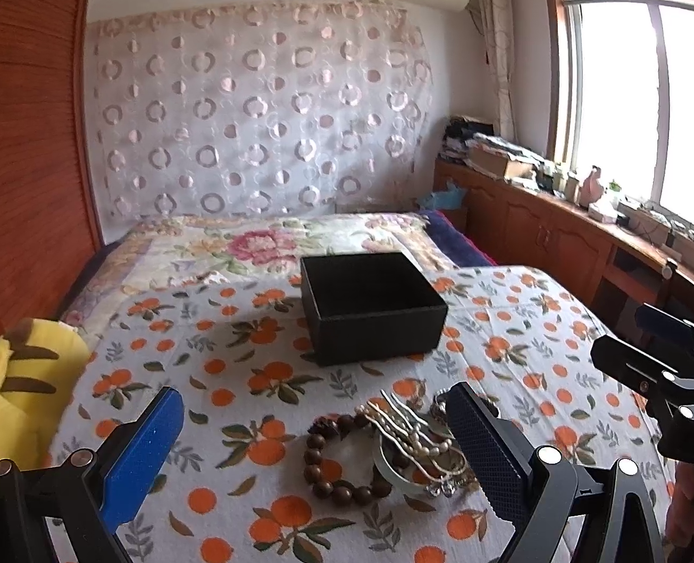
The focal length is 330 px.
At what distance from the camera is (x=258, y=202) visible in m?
2.112

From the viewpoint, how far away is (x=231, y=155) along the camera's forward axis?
1912mm

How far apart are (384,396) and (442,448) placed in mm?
75

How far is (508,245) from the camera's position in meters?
1.693

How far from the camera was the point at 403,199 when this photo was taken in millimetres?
2333

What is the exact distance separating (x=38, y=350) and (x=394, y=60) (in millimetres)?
2364

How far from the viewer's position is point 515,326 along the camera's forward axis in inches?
14.99

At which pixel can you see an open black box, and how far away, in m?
(372, 299), 0.408 m

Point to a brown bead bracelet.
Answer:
(335,458)

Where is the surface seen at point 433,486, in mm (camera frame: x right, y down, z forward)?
(64, 141, 191)

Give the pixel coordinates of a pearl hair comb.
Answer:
(409, 432)

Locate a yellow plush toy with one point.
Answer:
[16, 402]

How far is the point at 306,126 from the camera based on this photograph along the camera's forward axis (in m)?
1.960

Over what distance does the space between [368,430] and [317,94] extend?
6.919 ft

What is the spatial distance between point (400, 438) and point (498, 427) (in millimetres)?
161

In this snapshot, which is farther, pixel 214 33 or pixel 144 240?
pixel 214 33

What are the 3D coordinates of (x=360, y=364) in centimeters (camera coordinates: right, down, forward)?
(1.4, 8.0, 31.3)

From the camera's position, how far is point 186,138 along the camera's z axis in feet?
5.797

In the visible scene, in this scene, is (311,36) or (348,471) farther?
(311,36)

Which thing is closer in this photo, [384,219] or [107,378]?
[107,378]

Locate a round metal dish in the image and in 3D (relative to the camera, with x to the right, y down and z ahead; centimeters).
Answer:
(404, 471), at (4.6, 14.0, 21.1)

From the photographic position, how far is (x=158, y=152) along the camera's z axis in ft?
5.734
